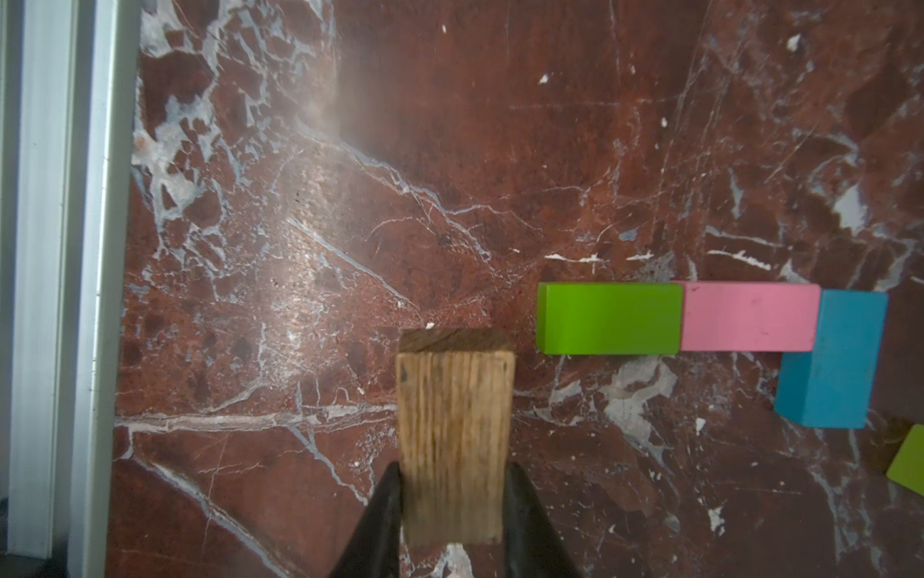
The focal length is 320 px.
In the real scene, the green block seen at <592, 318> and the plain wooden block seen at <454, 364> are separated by 3.5 in, point to point.
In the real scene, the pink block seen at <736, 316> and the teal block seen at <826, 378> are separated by 2.0 in, point to point.
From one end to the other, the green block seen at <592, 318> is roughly 2.5 in.
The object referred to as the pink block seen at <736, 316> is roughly 2.4 in long.
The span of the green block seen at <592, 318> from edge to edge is 1.2 in.
